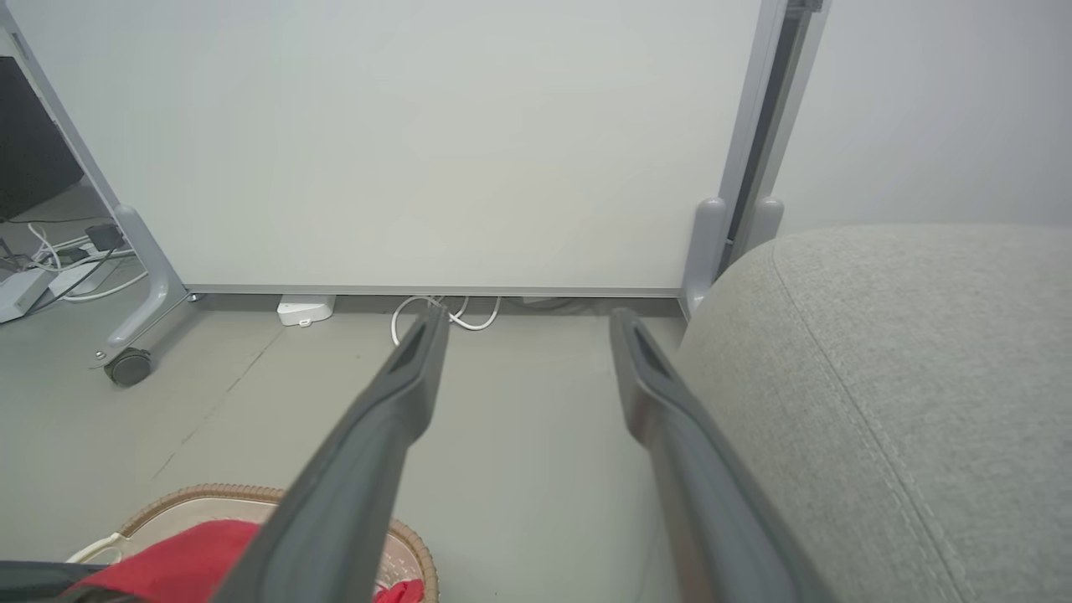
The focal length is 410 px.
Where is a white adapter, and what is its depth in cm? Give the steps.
Location: (303, 308)
Opposite edges: (277, 310), (332, 310)
Size in the image = 332 − 277 = 55 px
Physical size ≈ 10.0 cm
Distance = focal length × physical size ÷ size in the image = 410 × 10.0 ÷ 55 = 74.5 cm
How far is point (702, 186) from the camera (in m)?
0.58
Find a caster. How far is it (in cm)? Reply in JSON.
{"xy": [128, 369], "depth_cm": 66.2}
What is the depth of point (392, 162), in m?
0.59
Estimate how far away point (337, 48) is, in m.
0.51
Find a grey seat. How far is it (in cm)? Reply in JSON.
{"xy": [876, 350], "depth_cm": 20.4}
